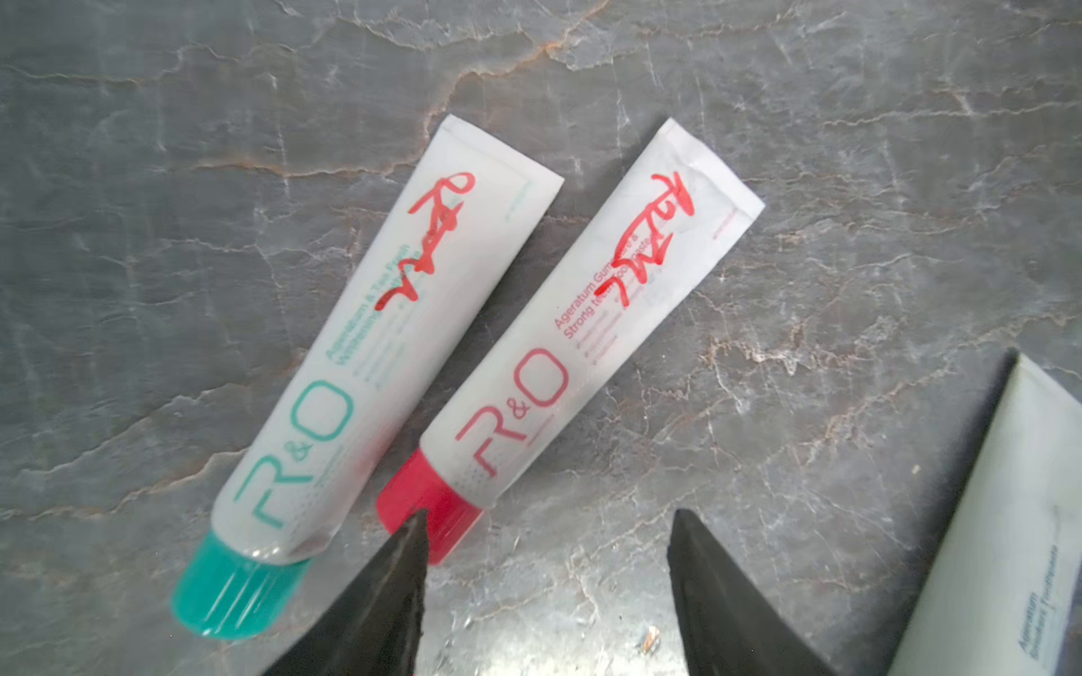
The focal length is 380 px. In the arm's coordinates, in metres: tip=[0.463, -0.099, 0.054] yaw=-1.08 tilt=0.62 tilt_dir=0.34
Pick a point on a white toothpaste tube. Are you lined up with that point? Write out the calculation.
White toothpaste tube: at (678, 212)
Where the gripper would land if lowered straight down: (532, 499)
Offset right in the picture: about 0.046 m
Offset up in the picture: about 0.090 m
Picture right, in the arm's axes = (cos(yaw), sin(yaw)) = (cos(-1.08), sin(-1.08)) = (0.471, -0.882)
Picture up, in the arm's axes = (-sin(yaw), cos(yaw)) = (0.882, 0.471)
Move = offset right * picture right + offset up * picture up = 0.046 * (0.471, -0.882) + 0.090 * (0.882, 0.471) = (0.101, 0.002) m
Target = tip + move = (0.463, -0.099) + (0.101, 0.002) = (0.564, -0.097) m
Distance to move = sqrt(0.101^2 + 0.002^2) = 0.101 m
Lined up (within 0.02 m)? 0.101 >= 0.02, so no
